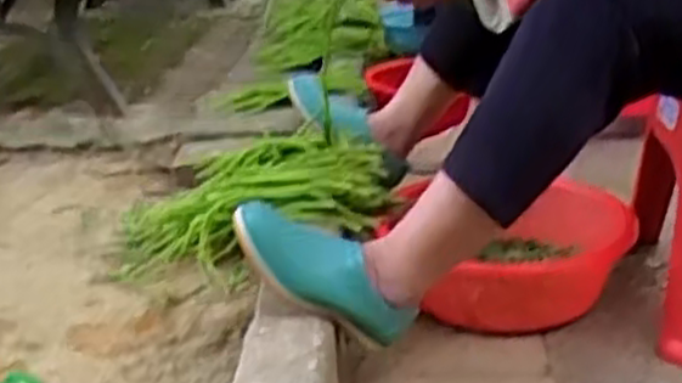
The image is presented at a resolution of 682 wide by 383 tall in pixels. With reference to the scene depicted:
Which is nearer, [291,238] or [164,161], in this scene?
[291,238]

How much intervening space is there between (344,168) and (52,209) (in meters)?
0.556

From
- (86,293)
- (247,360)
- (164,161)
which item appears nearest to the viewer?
(247,360)

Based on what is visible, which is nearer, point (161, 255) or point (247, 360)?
point (247, 360)

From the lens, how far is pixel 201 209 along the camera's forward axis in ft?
4.331

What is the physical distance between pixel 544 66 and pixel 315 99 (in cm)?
65.6

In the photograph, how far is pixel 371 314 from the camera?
101.5 cm

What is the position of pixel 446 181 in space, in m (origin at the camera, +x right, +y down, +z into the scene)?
(0.112, -0.010, 0.985)

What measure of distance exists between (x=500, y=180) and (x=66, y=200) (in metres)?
0.890

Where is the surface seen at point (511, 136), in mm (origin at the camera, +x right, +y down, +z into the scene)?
(177, -56, 971)

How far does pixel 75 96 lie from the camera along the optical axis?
7.119 feet

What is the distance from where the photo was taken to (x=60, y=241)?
1.440m

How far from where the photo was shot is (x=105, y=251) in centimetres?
141.3

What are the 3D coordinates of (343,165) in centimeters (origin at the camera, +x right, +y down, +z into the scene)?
(0.4, -3.5, 130.5)

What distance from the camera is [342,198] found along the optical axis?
1.265 meters

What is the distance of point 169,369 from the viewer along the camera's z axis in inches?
40.79

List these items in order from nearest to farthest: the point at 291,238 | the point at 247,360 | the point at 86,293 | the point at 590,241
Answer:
the point at 247,360
the point at 291,238
the point at 86,293
the point at 590,241

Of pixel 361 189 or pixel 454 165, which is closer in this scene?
pixel 454 165

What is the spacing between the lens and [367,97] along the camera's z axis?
80.26 inches

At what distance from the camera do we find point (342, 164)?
1307mm

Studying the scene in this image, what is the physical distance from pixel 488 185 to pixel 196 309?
0.428 m

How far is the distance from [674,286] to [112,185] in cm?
98.6

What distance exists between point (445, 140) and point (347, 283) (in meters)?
0.983
